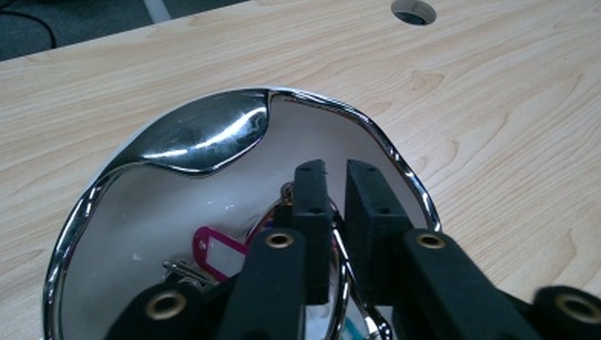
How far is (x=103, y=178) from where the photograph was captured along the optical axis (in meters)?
0.096

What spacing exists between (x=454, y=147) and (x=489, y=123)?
0.047 meters

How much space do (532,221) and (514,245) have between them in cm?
2.7

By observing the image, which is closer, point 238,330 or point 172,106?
point 238,330

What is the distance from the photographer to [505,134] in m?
0.270

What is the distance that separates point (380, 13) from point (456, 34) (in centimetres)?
8.0

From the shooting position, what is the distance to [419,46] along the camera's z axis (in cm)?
32.1

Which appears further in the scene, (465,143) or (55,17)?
(55,17)

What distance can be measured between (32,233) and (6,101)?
0.116 meters

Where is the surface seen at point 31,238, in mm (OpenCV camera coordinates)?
(-158, 40, 195)

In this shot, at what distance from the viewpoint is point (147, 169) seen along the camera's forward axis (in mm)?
99

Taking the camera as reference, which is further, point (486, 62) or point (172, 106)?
point (486, 62)

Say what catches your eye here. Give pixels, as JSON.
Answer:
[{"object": "pink key tag", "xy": [215, 253]}]

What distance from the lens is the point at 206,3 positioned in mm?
1402

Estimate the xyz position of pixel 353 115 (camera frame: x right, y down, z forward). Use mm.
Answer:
(20, -21, 128)

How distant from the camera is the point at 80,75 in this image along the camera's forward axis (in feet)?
0.866

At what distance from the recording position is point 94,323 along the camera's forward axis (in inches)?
4.01

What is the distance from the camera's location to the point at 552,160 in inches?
10.21
